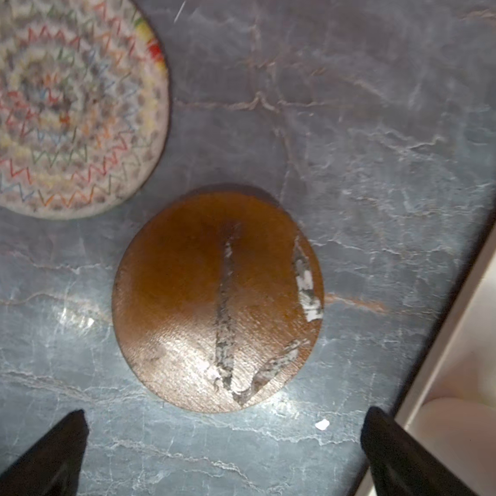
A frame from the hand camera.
Sweeping the spiral disc seen at (37,103) closer to the scratched disc seen at (194,289): fingers go on which side of the spiral disc seen at (37,103), right or left, in the camera view? Answer: Left
Exchanging the spiral disc seen at (37,103) with the scratched disc seen at (194,289), does the spiral disc seen at (37,103) travel toward the image's left or right side? Answer: Right
